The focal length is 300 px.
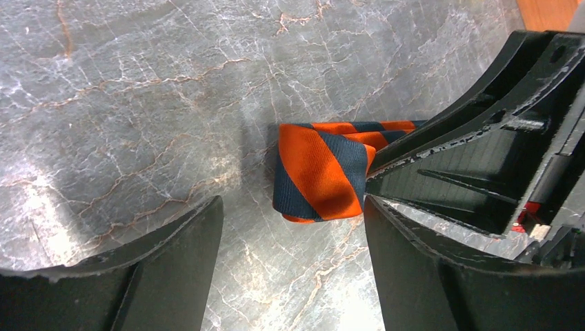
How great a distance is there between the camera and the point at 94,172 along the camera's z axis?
129mm

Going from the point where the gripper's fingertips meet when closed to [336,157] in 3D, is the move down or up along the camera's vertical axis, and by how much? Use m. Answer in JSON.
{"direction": "up", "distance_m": 0.023}

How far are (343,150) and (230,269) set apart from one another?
0.089m

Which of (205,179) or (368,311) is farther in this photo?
(368,311)

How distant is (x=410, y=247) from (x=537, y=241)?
40.1cm

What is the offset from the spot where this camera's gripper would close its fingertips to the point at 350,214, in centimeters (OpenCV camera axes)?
(2.9, 0.6, 0.3)

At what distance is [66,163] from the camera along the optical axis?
0.408 feet

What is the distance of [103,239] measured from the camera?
0.132 metres

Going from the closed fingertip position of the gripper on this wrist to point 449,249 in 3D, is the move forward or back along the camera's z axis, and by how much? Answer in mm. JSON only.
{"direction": "back", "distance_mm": 67}

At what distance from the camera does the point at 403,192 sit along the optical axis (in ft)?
0.572

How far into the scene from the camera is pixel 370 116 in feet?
0.710

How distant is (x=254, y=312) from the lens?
17.1 centimetres

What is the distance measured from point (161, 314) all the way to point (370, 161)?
121mm

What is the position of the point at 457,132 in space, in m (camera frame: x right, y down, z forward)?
(0.082, -0.018, 0.153)

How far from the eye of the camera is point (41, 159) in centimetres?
12.0

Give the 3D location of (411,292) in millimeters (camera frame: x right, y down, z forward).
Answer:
(34, 38, 89)

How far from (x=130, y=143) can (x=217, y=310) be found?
0.097 meters

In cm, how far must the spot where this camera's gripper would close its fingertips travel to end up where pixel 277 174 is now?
1.7

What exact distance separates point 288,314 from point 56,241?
0.127m

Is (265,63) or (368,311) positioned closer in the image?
(265,63)

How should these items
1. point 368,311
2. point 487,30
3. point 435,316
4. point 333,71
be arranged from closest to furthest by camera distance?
point 435,316, point 333,71, point 368,311, point 487,30

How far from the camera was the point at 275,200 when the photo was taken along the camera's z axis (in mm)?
154

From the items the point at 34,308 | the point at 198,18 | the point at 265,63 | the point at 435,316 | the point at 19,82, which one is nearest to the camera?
the point at 34,308

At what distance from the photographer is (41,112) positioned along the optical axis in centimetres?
12.0

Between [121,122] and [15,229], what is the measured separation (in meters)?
0.058

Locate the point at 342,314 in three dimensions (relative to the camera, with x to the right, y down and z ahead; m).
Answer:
(0.031, 0.103, 0.206)
